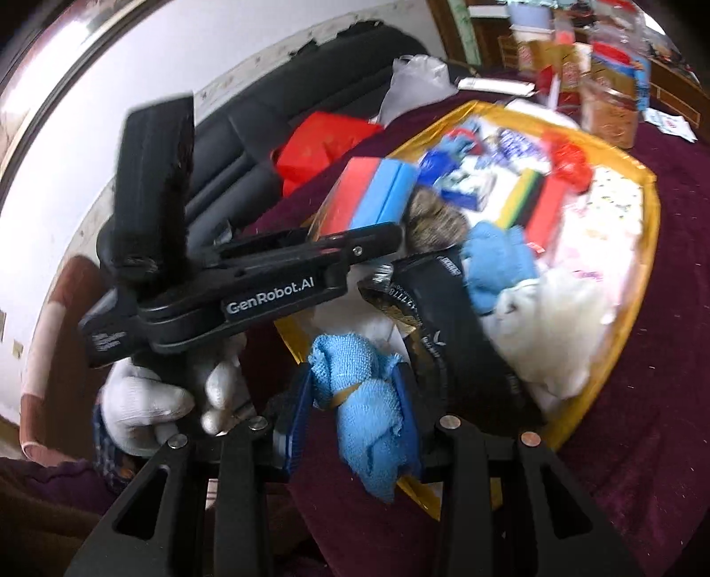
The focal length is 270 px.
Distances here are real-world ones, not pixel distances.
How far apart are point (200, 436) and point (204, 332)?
96mm

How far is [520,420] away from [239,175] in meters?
1.071

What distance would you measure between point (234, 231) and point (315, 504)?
2.947ft

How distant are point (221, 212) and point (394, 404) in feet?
3.304

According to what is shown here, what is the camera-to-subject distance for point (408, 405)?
86 mm

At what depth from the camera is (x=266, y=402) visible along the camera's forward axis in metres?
0.199

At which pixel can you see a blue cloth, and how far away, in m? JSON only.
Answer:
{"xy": [364, 400], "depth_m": 0.100}

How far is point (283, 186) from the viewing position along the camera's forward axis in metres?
0.876

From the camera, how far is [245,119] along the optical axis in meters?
0.817

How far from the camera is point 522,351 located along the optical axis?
0.394 ft

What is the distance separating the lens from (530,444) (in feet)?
0.199

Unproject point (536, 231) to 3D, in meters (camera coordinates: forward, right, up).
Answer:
(0.159, 0.131, 0.048)

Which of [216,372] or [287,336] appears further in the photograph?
[287,336]

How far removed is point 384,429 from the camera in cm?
9.2

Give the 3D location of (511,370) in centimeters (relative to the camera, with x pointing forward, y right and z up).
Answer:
(12.2, 8.2, -3.8)

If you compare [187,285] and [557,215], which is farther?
[557,215]

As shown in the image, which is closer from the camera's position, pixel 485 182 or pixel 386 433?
pixel 386 433

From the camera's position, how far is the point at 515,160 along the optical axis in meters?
0.194
